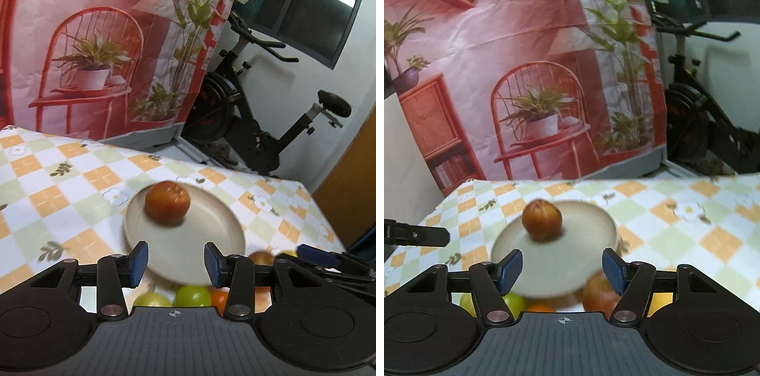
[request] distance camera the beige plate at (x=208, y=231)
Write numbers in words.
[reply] thirty-six centimetres
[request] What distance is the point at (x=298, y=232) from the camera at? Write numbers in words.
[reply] forty-five centimetres
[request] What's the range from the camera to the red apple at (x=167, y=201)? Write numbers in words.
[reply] thirty-two centimetres
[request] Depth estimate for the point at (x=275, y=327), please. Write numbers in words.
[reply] five centimetres
